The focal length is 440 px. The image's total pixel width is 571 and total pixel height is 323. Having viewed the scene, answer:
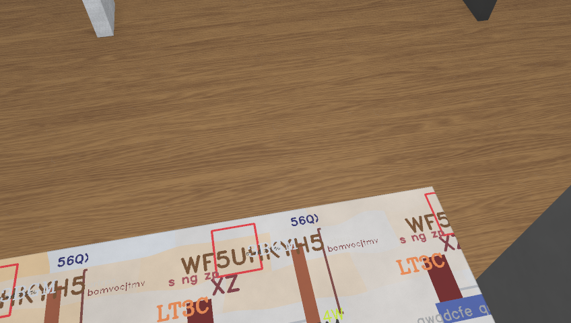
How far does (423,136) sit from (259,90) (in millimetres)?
651

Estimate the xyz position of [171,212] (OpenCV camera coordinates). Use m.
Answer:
(-0.369, 0.164, 1.429)

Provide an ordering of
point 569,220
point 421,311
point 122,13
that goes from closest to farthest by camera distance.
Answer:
point 421,311 < point 569,220 < point 122,13

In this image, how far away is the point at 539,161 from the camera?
5.135 feet

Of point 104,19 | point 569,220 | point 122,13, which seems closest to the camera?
point 569,220

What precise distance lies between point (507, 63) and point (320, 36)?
2.607ft

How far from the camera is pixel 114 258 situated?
0.492 meters

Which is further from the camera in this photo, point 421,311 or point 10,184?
point 10,184

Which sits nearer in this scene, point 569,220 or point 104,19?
point 569,220

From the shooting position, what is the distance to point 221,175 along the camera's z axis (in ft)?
4.968

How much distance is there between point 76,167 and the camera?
1526 mm

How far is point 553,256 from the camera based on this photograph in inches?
28.51

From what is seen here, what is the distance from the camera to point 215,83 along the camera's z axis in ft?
5.809

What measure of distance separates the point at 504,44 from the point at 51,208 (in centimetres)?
190.3

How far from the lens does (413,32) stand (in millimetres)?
1969

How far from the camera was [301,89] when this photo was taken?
1757 mm

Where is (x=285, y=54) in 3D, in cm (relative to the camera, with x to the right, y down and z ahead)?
(-0.1, -45.2, 187.3)

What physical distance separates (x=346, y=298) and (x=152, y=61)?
5.260 ft

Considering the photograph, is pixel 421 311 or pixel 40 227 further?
pixel 40 227

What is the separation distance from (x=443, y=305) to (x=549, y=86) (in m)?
1.659

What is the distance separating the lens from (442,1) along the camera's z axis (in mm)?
2108

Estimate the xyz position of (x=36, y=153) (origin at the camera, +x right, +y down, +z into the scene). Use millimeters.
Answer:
(-878, -27, 1557)

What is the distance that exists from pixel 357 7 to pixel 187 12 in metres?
0.791
